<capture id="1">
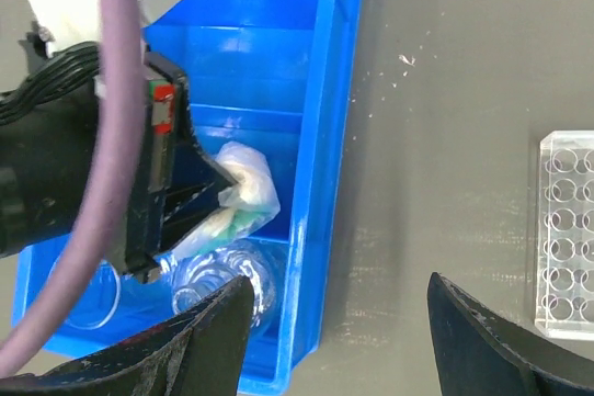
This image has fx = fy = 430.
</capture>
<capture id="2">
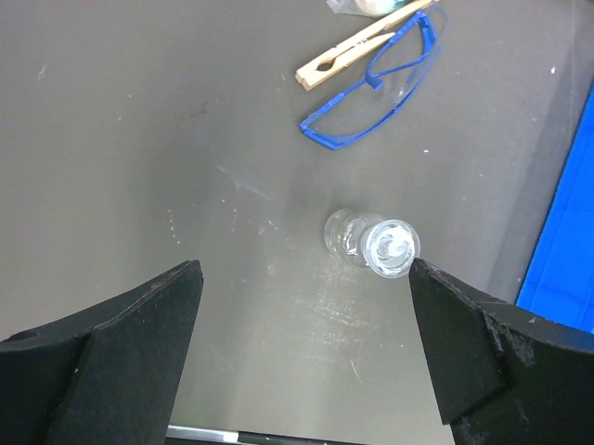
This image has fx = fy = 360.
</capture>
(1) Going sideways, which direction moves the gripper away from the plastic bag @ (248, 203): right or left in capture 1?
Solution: Right.
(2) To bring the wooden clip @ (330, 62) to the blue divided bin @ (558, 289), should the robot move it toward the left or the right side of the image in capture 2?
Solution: Right.
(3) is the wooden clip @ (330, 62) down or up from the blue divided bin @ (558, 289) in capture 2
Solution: Up.
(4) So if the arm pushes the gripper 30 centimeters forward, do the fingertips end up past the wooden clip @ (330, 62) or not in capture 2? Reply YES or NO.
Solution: YES.
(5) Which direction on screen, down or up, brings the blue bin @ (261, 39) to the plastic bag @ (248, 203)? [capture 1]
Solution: Down.
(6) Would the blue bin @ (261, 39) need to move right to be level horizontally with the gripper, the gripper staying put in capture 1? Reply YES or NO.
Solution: YES.
